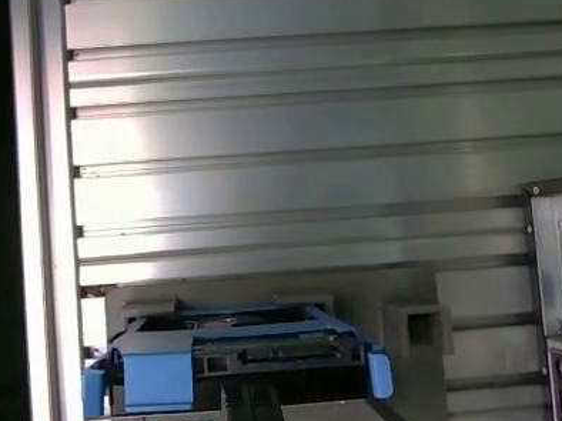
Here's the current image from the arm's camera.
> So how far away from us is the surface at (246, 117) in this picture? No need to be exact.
38 cm.
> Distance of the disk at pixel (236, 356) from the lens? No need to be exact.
22 cm.
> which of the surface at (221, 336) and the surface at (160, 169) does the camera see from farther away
The surface at (160, 169).
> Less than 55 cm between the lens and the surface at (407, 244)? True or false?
True.
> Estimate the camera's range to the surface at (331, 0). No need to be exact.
39 cm.
